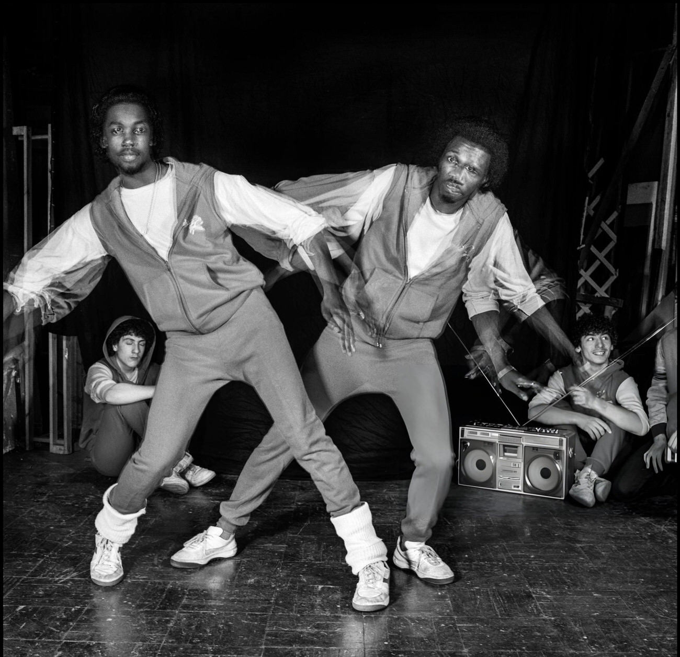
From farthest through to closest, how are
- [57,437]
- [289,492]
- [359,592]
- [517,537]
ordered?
1. [57,437]
2. [289,492]
3. [517,537]
4. [359,592]

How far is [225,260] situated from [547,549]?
6.19 feet

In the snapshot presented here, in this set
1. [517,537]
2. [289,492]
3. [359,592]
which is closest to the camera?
[359,592]

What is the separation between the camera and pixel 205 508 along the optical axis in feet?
12.1

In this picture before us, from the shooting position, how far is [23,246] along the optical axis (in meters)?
4.61

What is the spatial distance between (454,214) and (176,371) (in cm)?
121

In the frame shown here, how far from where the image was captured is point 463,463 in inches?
164

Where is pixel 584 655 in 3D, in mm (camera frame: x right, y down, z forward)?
(761, 1021, 2236)

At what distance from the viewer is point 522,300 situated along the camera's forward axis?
2.89 m

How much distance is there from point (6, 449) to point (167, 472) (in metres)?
2.61

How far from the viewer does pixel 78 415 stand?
495 cm

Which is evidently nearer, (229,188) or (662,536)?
(229,188)

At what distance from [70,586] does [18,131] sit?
10.5 ft

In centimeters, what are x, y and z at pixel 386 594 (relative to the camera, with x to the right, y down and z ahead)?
(17, 95, 257)

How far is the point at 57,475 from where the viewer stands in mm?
4191

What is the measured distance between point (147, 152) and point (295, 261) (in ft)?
2.46

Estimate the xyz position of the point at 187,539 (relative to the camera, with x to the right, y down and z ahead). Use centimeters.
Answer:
(-69, 95, 323)

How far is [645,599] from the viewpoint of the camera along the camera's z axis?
2.65m

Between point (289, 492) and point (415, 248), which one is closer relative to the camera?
point (415, 248)

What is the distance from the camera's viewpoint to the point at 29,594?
261 cm

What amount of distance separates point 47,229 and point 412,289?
323 centimetres

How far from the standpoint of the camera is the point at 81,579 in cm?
275
